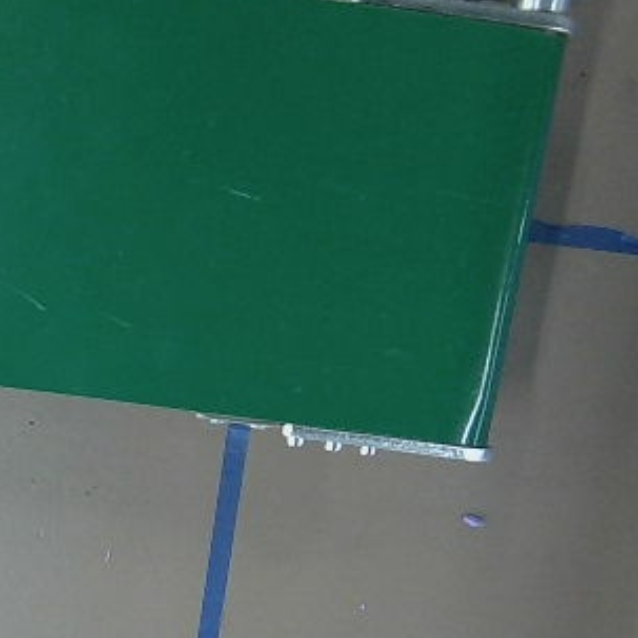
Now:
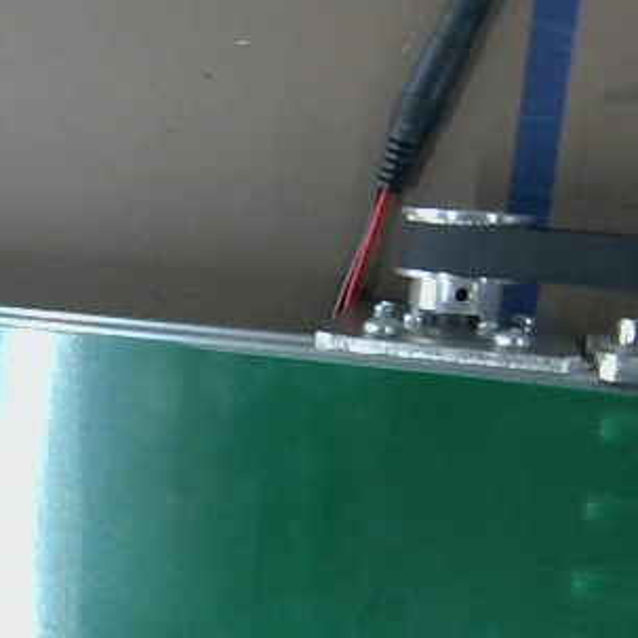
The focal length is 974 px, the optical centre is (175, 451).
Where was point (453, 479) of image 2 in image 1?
[275, 67]
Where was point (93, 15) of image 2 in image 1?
out of view
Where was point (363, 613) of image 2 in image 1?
[222, 156]
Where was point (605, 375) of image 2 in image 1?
[353, 4]
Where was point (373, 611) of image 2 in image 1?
[228, 154]
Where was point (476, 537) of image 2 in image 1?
[286, 104]
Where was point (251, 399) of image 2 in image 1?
[162, 16]
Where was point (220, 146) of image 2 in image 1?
out of view
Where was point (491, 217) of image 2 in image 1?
out of view
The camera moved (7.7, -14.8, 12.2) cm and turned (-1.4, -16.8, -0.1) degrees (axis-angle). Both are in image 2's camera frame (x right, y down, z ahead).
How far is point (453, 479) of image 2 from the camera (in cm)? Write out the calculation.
Same point in image 1: (275, 67)
Lens distortion: small
With the camera's turn undone = (275, 67) rotated by (1.4, 16.8, 0.1) degrees = (585, 8)
Shift in y = 8 − 479 = -471 px
Pixels from centre = 8 − 451 = -443 px
Depth = (focal length × move down − pixels from centre × move ahead) / shift = (974 × (-14.8) − (-443) × 12.2) / (-471) = (-14415.2 − (-5404.6)) / (-471) = -9010.6 / (-471) = 19.1 cm
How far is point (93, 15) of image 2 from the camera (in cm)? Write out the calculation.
Same point in image 1: out of view, so can't triangulate
Depth ≈ 25.2 cm
